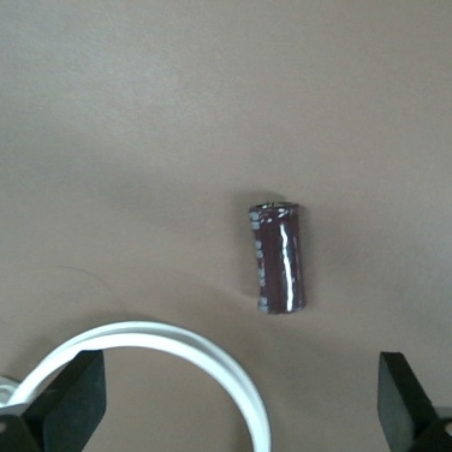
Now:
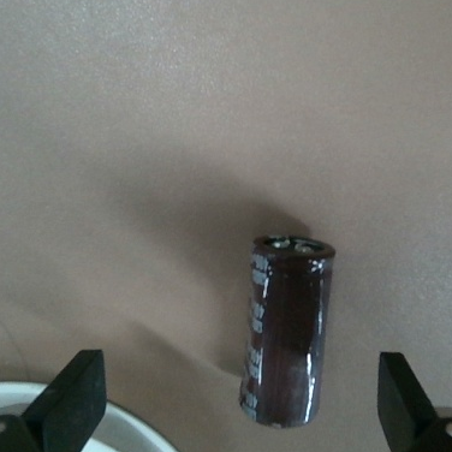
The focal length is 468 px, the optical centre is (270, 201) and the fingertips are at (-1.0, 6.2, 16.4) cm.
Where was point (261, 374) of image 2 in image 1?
[265, 282]
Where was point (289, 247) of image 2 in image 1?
[271, 206]
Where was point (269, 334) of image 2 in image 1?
[266, 257]
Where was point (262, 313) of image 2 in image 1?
[260, 245]
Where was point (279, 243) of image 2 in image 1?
[265, 206]
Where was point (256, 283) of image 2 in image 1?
[254, 229]
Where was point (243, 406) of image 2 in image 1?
[259, 308]
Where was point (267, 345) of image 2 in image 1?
[266, 264]
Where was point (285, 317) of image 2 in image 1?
[273, 245]
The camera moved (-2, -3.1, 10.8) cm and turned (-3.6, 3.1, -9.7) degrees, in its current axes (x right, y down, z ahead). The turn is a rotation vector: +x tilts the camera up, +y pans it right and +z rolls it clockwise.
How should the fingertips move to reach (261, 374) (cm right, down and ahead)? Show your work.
Match in image 1: (265, 282)
Lens distortion: small
Corrected for the turn = (265, 282) rotated by (3.6, -3.1, 9.7) degrees = (229, 248)
Disparity in y = 248 - 374 = -126 px
Pixels from centre = 248 - 201 = 47 px
Depth = (focal length × move down - pixels from centre × move ahead) / disparity = (468 × (-3.1) - 47 × 10.8) / (-126) = (-1450.8 - 507.6) / (-126) = -1958.4 / (-126) = 15.5 cm
Right of the camera = (x - centre x) × depth / focal length = (261 - 270) × 15.5 / 468 = -0.3 cm
Down from the camera = (y - centre y) × depth / focal length = (374 - 201) × 15.5 / 468 = 5.7 cm
From the fingertips = (right, down, depth) - fingertips = (-0.3, 5.7, 15.5) - (-1.0, 6.2, 16.4) = (0.7, -0.5, -0.9) cm
Would the fingertips close on that exact spot? yes
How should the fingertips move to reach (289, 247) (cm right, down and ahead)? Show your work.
Match in image 1: (271, 206)
Lens distortion: small
Corrected for the turn = (271, 206) rotated by (3.6, -3.1, 9.7) degrees = (247, 175)
Disparity in y = 175 - 247 = -72 px
Pixels from centre = 175 - 201 = -26 px
Depth = (focal length × move down - pixels from centre × move ahead) / disparity = (468 × (-3.1) - (-26) × 10.8) / (-72) = (-1450.8 - (-280.8)) / (-72) = -1170 / (-72) = 16.2 cm
Right of the camera = (x - centre x) × depth / focal length = (289 - 270) × 16.2 / 468 = 0.7 cm
Down from the camera = (y - centre y) × depth / focal length = (247 - 201) × 16.2 / 468 = 1.6 cm
From the fingertips = (right, down, depth) - fingertips = (0.7, 1.6, 16.2) - (-1.0, 6.2, 16.4) = (1.7, -4.6, -0.2) cm
Would the fingertips close on that exact spot? no
